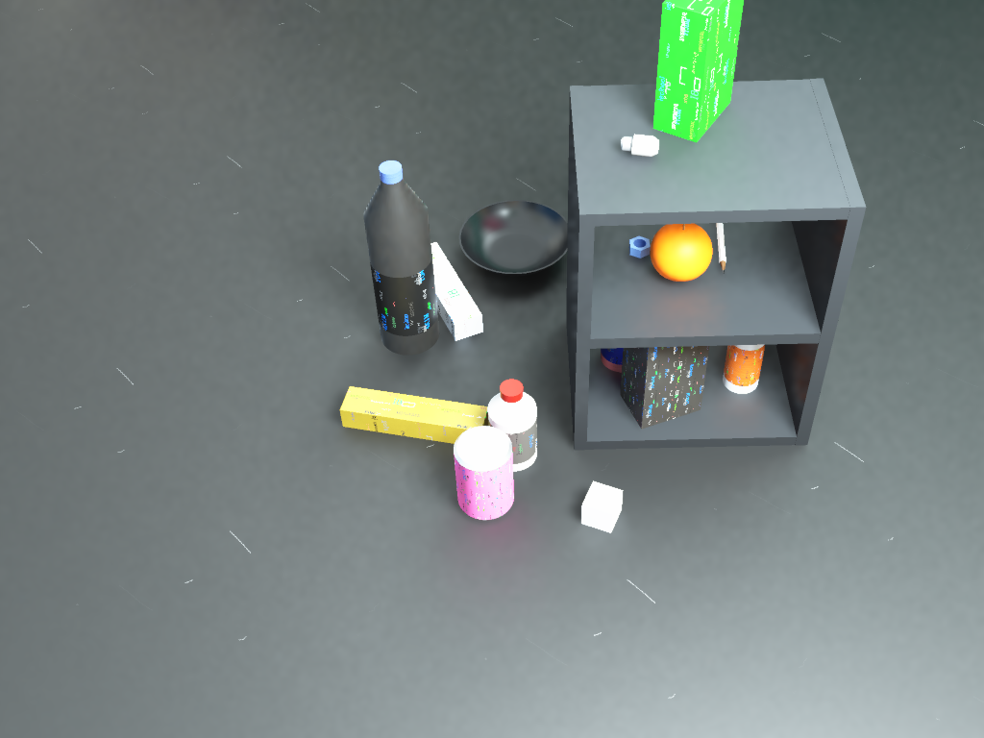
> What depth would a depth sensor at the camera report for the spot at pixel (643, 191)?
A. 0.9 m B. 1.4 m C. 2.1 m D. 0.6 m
B
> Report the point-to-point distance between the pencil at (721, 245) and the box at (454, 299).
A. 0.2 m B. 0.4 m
B
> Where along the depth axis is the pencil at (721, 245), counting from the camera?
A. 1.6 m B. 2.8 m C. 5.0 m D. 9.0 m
A
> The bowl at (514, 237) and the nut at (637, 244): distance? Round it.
0.4 m.
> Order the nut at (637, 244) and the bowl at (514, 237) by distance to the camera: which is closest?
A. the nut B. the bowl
A
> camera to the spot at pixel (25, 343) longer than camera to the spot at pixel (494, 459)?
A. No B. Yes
B
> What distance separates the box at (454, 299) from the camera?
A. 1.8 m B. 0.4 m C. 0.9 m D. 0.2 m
A
